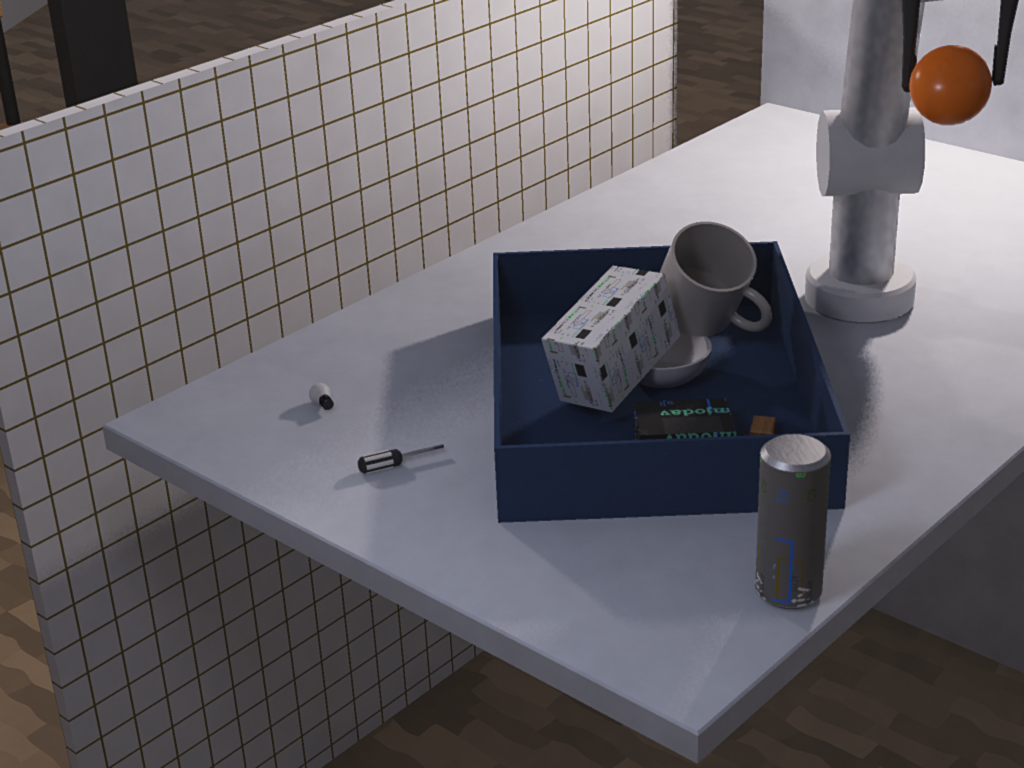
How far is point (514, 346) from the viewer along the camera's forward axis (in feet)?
5.598

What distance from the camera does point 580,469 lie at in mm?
1400

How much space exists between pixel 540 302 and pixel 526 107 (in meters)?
0.531

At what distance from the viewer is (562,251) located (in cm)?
173.5

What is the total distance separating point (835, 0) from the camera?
7.206ft

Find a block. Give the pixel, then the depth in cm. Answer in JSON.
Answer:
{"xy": [763, 425], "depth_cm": 152.0}

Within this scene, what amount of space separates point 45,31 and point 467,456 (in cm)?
445.9

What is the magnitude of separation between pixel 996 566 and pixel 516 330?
1000 millimetres

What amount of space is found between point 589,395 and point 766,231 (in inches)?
19.88

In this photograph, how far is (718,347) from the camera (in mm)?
1687

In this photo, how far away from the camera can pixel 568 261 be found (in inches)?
68.53

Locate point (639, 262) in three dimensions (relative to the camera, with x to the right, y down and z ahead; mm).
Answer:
(135, -128, 1742)

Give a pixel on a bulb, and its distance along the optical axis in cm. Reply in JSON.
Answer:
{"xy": [321, 396], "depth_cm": 160.3}

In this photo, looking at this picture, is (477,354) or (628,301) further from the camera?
(477,354)

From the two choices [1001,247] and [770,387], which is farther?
[1001,247]

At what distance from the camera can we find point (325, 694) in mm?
2263

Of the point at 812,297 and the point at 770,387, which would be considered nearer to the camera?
the point at 770,387

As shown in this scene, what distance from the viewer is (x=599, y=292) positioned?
1.564 meters

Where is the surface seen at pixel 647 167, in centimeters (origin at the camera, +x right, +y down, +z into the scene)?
(17.6, -28.1, 213.7)
